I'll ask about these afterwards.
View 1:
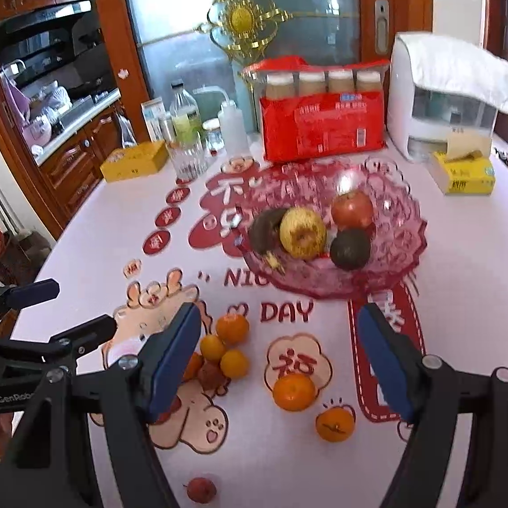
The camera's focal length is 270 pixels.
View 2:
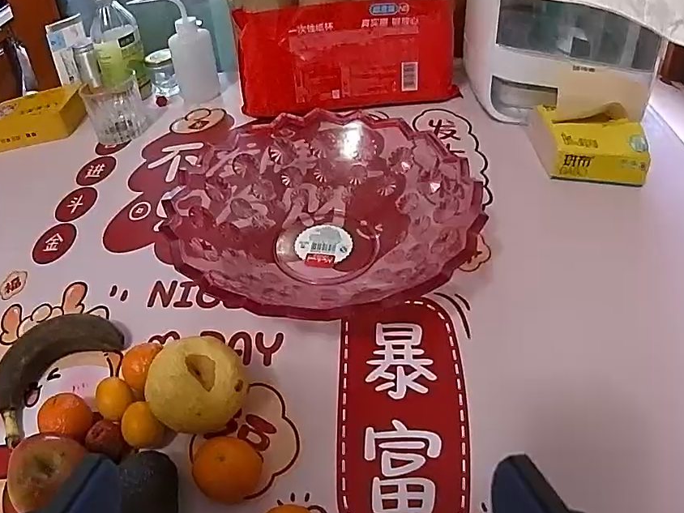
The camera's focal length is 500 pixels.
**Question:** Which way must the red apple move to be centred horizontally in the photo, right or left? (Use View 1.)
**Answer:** Left

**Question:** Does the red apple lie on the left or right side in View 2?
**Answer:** Left

